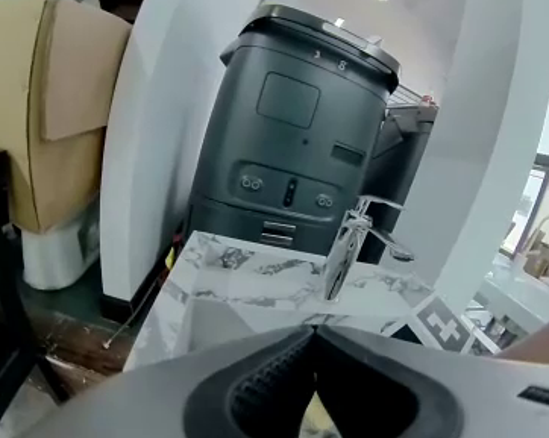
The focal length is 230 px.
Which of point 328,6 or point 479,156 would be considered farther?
point 328,6

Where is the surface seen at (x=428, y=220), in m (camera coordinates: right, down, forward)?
(0.410, 0.006, 0.529)

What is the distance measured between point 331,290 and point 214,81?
1.105 metres

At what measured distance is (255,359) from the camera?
0.077 meters

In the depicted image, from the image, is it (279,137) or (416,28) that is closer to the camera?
(279,137)

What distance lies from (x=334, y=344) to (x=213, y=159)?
0.649 meters

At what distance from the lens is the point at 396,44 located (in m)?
3.278

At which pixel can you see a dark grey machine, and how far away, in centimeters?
[299, 141], 62.6 centimeters

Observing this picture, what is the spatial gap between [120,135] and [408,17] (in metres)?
5.223

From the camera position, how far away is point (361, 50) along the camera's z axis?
505 millimetres

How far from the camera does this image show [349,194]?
0.711 meters

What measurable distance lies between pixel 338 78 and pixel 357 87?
2.56 inches

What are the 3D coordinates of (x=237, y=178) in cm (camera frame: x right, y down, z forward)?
(-10.7, -11.6, 64.9)

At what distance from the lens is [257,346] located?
87mm

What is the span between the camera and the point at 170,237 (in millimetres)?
1022

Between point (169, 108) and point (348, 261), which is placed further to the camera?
point (169, 108)

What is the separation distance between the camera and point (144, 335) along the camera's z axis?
0.167 m

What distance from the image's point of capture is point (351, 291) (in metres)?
0.384
